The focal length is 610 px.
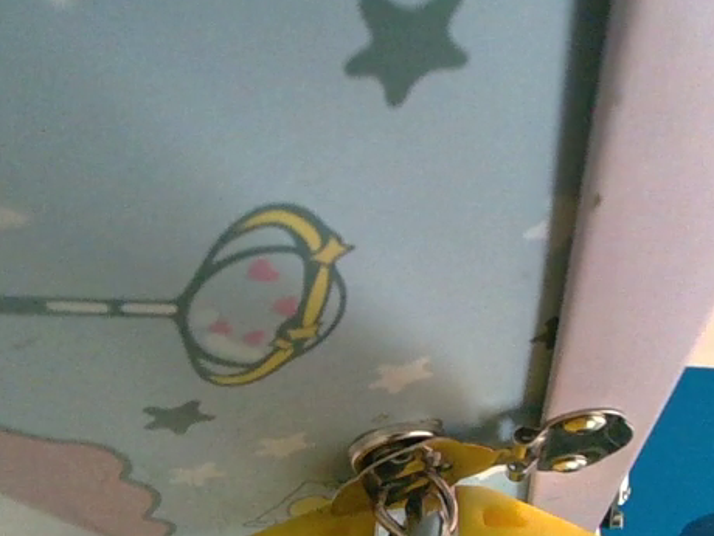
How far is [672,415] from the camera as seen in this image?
0.63m

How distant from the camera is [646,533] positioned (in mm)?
597

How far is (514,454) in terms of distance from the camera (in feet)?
0.27

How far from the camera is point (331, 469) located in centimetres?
8.9

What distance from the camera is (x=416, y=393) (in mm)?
72

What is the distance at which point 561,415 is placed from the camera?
75 mm

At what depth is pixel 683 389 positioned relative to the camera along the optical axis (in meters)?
0.64

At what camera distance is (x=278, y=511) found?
0.10 meters

